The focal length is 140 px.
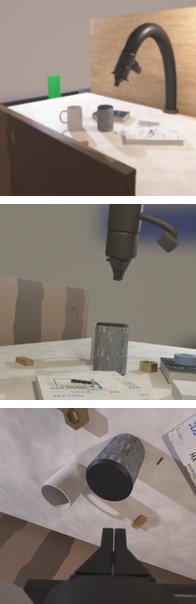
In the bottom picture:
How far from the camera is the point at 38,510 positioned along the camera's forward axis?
0.589m

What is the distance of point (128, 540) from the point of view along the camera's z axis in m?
0.483

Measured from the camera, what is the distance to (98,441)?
280 millimetres

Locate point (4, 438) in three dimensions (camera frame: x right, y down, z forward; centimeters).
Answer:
(-23.5, -17.3, 38.4)

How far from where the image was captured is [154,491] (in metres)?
0.304

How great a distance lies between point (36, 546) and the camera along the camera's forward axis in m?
0.698

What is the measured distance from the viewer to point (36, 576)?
606 mm

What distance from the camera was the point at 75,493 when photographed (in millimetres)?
306

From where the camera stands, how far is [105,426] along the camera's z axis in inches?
10.04

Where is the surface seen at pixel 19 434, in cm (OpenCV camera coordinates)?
(-18.5, -17.1, 35.5)

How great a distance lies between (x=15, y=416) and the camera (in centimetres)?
32.4

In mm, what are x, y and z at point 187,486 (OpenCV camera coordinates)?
(185, -39, 263)
